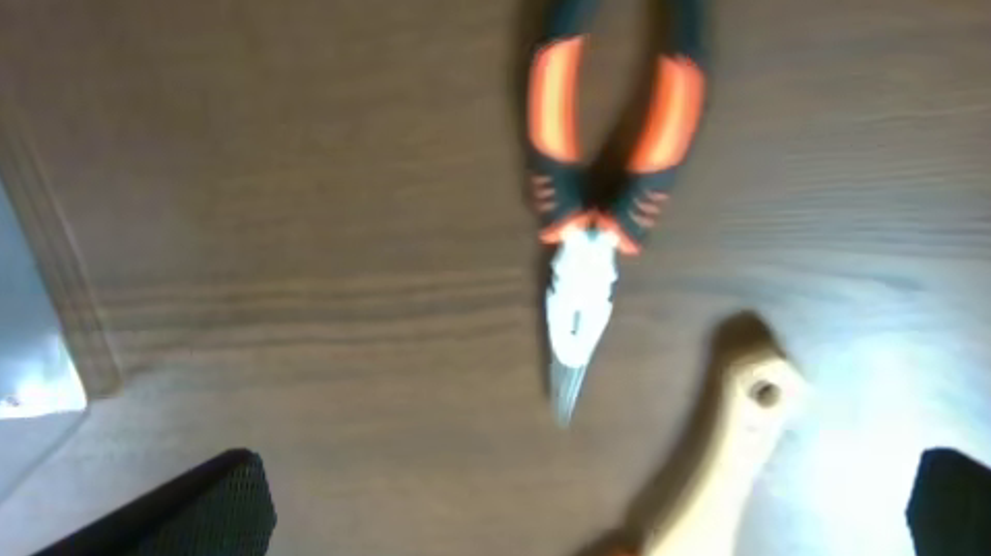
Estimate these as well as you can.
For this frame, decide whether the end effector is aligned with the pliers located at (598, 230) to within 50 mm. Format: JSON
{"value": true}
